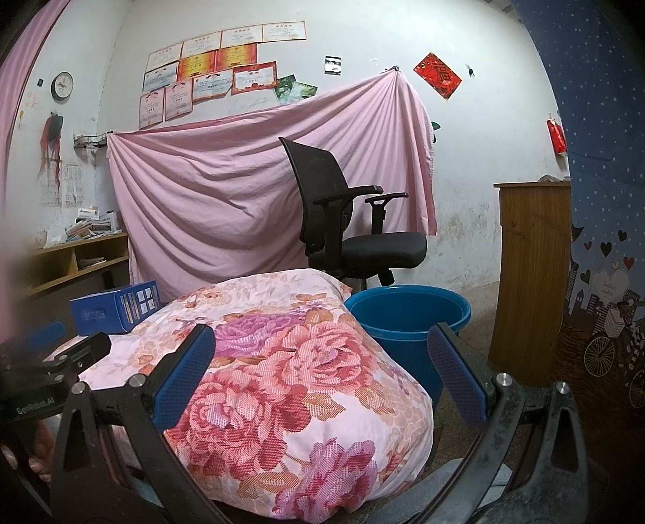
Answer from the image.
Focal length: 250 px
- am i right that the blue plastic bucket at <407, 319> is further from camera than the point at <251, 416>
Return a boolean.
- true
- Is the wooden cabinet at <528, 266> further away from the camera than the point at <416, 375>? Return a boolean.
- true
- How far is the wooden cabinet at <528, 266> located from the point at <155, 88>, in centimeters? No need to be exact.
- roughly 217 cm
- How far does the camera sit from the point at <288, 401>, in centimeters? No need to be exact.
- roughly 18 cm
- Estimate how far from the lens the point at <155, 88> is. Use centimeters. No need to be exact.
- roughly 108 cm
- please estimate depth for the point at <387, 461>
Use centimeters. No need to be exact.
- roughly 14 cm
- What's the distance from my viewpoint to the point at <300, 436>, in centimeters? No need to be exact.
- roughly 15 cm
